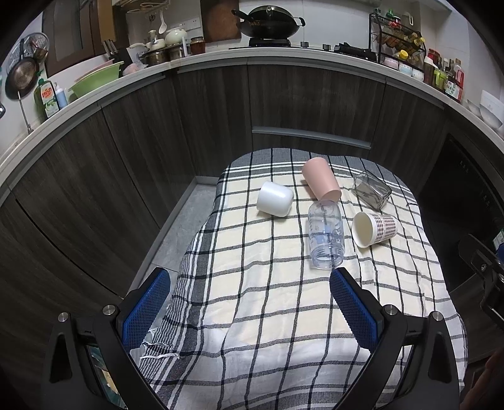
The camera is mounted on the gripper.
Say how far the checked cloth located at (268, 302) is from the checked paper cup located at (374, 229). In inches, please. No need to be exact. 9 in
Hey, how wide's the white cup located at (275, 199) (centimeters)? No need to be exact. 7 cm
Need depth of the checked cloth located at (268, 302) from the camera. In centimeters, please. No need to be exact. 29 cm
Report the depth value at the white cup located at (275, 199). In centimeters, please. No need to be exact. 38 cm
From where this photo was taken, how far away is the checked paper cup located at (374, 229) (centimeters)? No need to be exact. 31 cm
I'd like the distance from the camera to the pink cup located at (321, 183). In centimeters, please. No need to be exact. 41 cm
